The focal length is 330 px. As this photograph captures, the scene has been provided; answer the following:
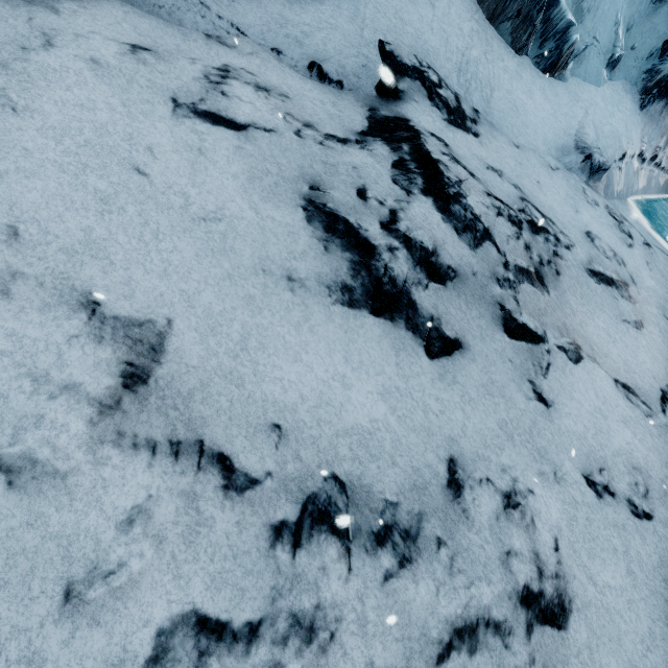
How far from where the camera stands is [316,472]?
286 centimetres

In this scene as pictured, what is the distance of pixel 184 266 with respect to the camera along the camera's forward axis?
3359mm

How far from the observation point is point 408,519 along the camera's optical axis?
2.94 m

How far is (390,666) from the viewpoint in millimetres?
2328

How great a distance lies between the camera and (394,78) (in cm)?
678

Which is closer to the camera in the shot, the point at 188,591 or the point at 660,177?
the point at 188,591

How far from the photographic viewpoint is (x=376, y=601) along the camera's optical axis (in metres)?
2.47

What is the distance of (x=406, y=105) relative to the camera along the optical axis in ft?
21.4

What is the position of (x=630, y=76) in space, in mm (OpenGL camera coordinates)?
(9898, 8576, -11133)

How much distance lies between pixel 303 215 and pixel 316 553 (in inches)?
143

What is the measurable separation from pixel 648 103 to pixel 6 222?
58.0ft

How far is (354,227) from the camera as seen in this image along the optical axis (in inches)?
172

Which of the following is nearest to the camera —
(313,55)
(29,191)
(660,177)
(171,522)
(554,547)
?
(171,522)

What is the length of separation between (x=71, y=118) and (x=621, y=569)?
7.74 metres

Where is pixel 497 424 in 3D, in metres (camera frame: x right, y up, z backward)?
(1.92, -1.06, -3.92)

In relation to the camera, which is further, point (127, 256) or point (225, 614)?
point (127, 256)

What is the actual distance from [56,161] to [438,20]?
903 centimetres

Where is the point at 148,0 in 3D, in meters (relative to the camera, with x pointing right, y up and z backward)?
(-2.88, 5.18, -5.18)

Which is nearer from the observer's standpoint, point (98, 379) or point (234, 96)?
point (98, 379)

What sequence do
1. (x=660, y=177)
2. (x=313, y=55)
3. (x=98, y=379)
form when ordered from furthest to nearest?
(x=660, y=177), (x=313, y=55), (x=98, y=379)

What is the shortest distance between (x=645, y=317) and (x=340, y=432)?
7.40 metres

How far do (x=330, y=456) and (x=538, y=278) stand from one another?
181 inches

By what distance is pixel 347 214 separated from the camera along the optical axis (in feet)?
14.5
